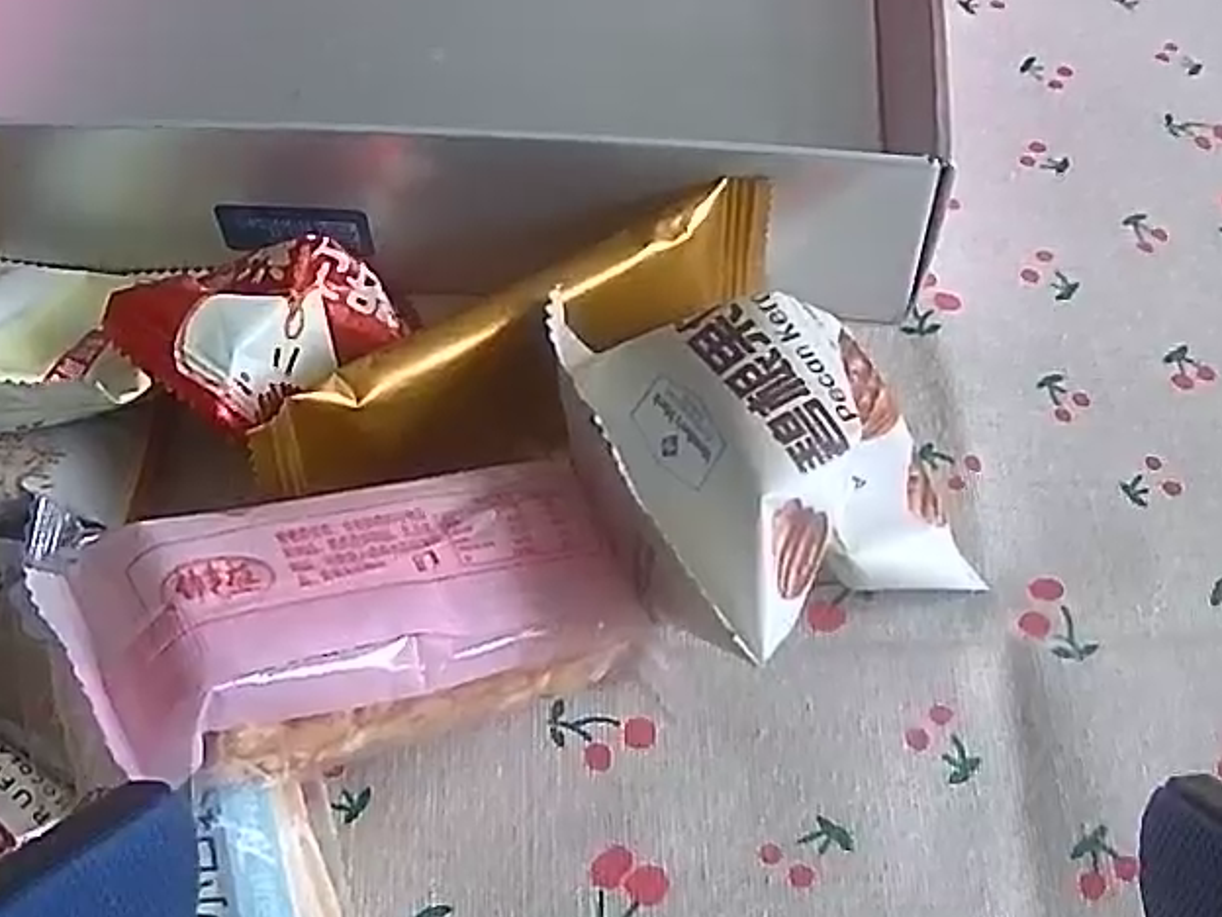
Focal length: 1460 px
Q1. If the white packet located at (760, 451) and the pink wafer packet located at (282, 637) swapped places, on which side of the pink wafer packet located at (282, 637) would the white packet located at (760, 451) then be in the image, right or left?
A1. left

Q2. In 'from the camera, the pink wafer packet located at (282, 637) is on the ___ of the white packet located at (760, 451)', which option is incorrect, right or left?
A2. right

